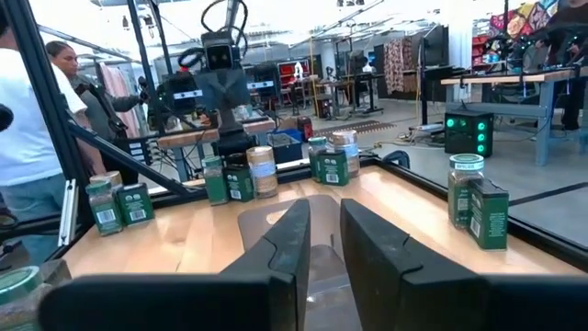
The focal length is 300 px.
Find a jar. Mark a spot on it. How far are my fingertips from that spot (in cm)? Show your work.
Where the fingertips would meet: pixel (322, 216), depth ~ 10.9 cm
Jar: pixel (466, 164), depth ~ 43.6 cm
Ahead = object depth - fingertip depth = 43.6 - 10.9 = 32.7 cm
Right of the fingertips ~ 24.3 cm
Down from the fingertips ~ -2.1 cm
Straight-line distance = sqrt(ahead**2 + right**2 + down**2) = sqrt(32.7**2 + 24.3**2 + (-2.1)**2) = 40.8 cm
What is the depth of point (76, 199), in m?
0.653
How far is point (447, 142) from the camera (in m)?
3.614
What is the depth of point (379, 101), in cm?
574.9
